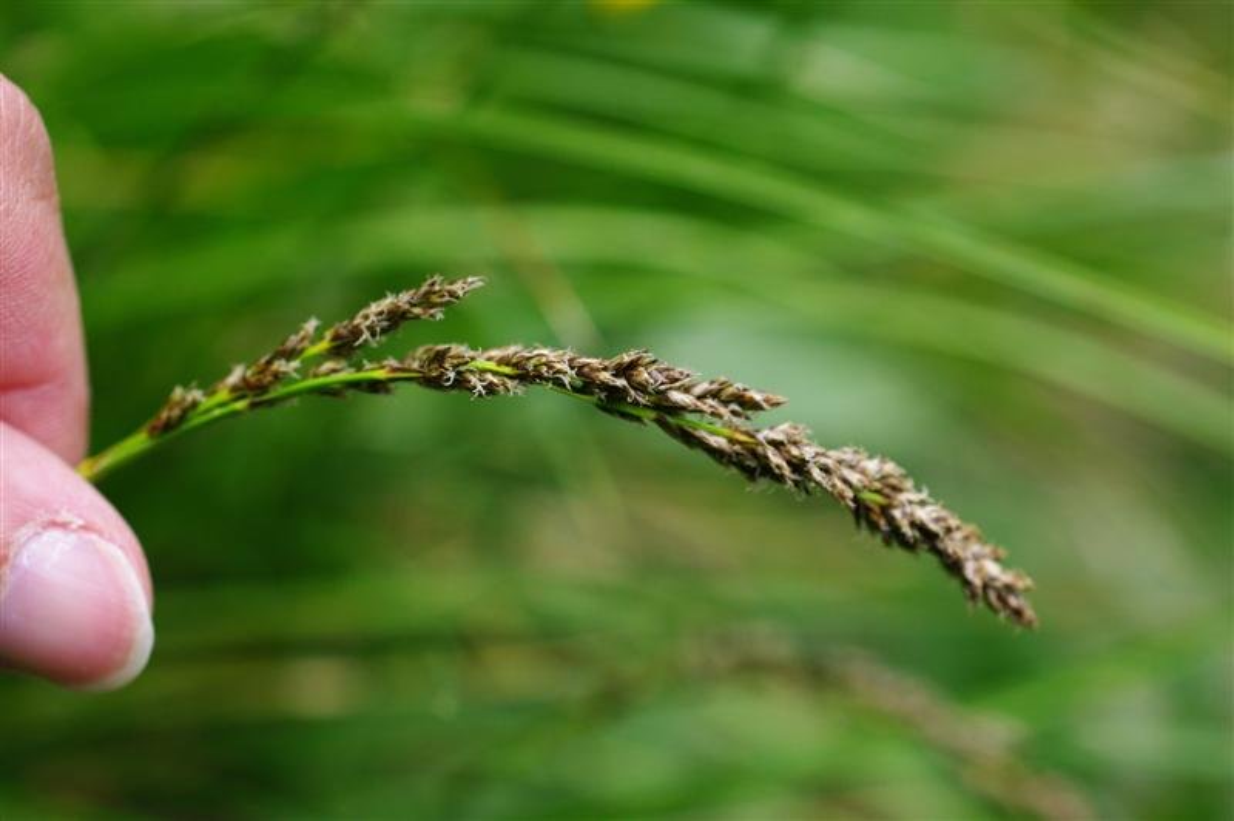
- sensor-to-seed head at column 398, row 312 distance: 175 mm.
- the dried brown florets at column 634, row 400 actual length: 70 mm.
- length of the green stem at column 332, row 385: 59 mm.
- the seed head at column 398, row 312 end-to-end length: 13 mm.
